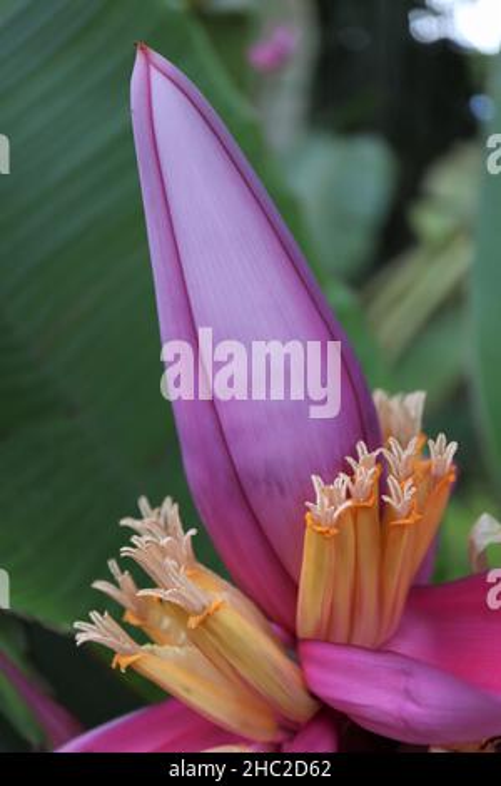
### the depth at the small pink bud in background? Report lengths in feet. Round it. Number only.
4

